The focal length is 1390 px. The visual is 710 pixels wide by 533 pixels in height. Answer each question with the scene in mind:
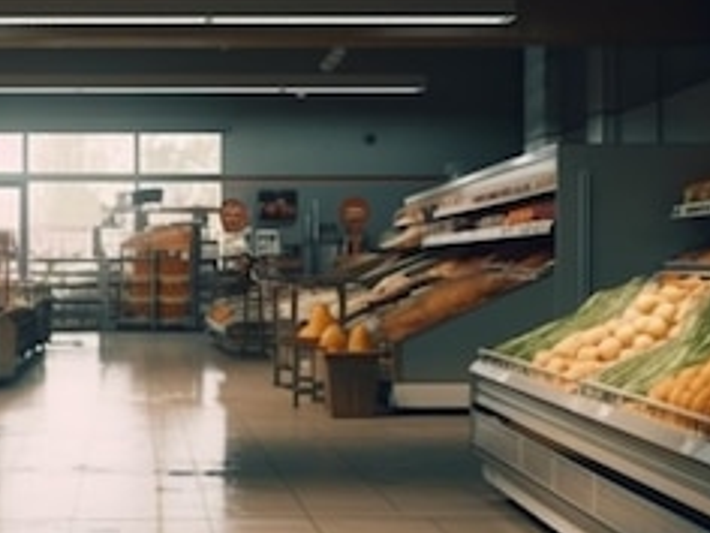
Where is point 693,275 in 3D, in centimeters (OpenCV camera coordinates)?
(177, 5, 780)

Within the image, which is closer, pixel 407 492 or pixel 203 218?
pixel 407 492

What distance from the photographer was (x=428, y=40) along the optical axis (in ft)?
61.0

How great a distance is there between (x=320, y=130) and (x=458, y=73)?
8.98ft

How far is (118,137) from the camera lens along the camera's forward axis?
2626cm

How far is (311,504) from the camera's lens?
6952 millimetres

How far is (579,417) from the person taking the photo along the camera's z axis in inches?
222

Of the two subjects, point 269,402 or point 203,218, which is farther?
point 203,218

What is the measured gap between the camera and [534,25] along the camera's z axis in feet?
57.2

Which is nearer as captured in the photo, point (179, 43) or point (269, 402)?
point (269, 402)

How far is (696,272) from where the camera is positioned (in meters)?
8.03

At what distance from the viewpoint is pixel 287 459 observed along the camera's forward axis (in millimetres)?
8583

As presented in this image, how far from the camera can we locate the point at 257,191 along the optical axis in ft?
86.7

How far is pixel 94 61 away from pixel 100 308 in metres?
4.77

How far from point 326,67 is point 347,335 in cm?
1294

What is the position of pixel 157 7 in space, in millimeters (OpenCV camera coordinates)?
(-2296, -3031, 16139)

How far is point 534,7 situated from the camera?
677 inches

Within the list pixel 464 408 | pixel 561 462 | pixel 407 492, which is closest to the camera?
pixel 561 462

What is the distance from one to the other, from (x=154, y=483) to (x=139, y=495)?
408mm

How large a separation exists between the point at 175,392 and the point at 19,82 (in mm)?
11103

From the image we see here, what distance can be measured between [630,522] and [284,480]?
3.04 meters

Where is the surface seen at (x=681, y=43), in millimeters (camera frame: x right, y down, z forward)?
(3949, -2738, 18070)

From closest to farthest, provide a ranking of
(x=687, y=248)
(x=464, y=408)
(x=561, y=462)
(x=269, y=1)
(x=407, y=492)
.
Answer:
(x=561, y=462)
(x=407, y=492)
(x=687, y=248)
(x=464, y=408)
(x=269, y=1)
